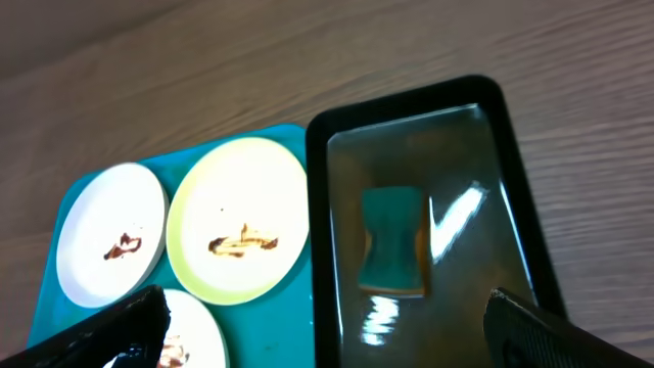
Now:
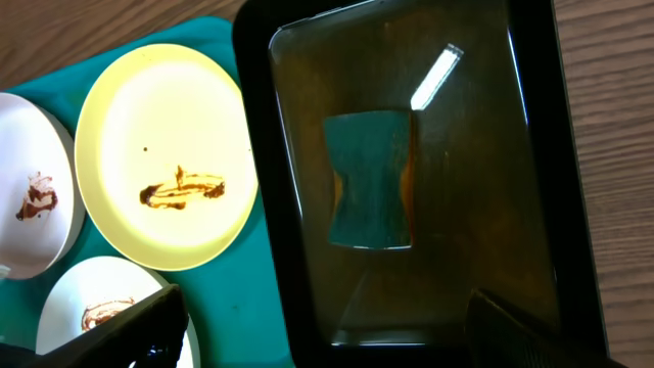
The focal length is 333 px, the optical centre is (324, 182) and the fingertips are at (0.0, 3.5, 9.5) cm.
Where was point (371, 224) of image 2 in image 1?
[391, 269]
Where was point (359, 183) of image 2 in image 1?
[384, 239]
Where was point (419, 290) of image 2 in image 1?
[430, 337]
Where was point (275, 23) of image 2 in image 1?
[334, 130]
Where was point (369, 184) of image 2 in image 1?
[392, 240]
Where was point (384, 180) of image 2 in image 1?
[403, 237]
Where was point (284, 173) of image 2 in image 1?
[328, 230]
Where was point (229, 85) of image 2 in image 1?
[297, 167]
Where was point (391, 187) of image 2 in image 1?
[408, 243]
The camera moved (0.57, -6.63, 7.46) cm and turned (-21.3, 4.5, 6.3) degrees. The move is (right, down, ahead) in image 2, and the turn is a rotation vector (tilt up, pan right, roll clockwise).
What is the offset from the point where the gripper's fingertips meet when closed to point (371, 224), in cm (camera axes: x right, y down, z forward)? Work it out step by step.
In image 1: (391, 269)
Lens distortion: small
Without the rotation = (391, 269) rotated by (21.3, -4.5, -6.3) degrees = (365, 137)
Shift in y = 137 - 224 = -87 px
Pixels from centre = 137 - 182 = -45 px
Depth = (focal length · move down - pixels from centre · move ahead) / shift = (333 · (-6.63) - (-45) · 7.46) / (-87) = (-2207.79 - (-335.7)) / (-87) = -1872.09 / (-87) = 21.5 cm
Right of the camera = (x - centre x) · depth / focal length = (371 - 324) · 21.5 / 333 = 3.0 cm
Down from the camera = (y - centre y) · depth / focal length = (224 - 182) · 21.5 / 333 = 2.7 cm
Offset = (right, down, depth) - fingertips = (3.0, 2.7, 21.5) - (0.0, 3.5, 9.5) = (3.0, -0.8, 12.0) cm
Would the fingertips close on that exact spot? no
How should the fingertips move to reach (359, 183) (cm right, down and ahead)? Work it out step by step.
In image 1: (384, 239)
Lens distortion: small
Without the rotation = (384, 239) rotated by (21.3, -4.5, -6.3) degrees = (356, 108)
Shift in y = 108 - 183 = -75 px
Pixels from centre = 108 - 182 = -74 px
Depth = (focal length · move down - pixels from centre · move ahead) / shift = (333 · (-6.63) - (-74) · 7.46) / (-75) = (-2207.79 - (-552.04)) / (-75) = -1655.75 / (-75) = 22.1 cm
Right of the camera = (x - centre x) · depth / focal length = (359 - 324) · 22.1 / 333 = 2.3 cm
Down from the camera = (y - centre y) · depth / focal length = (183 - 182) · 22.1 / 333 = 0.1 cm
Offset = (right, down, depth) - fingertips = (2.3, 0.1, 22.1) - (0.0, 3.5, 9.5) = (2.3, -3.4, 12.6) cm
Would the fingertips close on that exact spot? no
